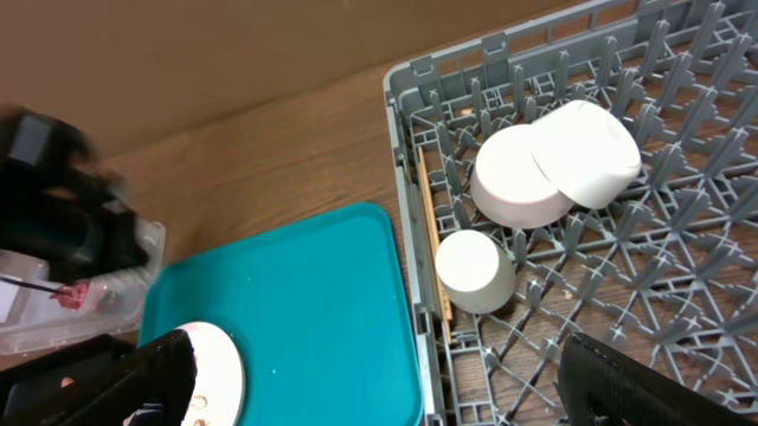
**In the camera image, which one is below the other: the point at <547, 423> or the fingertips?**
The point at <547, 423>.

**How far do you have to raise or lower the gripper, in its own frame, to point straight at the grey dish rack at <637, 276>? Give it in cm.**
Down: 14.3 cm.

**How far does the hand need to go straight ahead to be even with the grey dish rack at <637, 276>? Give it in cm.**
About 24.5 cm.

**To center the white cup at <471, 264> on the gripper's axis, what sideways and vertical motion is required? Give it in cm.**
Right: 8.3 cm, down: 11.2 cm.

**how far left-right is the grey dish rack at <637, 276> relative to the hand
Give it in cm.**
Right: 25.6 cm.

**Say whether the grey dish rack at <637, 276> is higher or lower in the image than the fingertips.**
Higher.

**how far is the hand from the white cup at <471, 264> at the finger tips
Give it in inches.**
About 10.2 in.

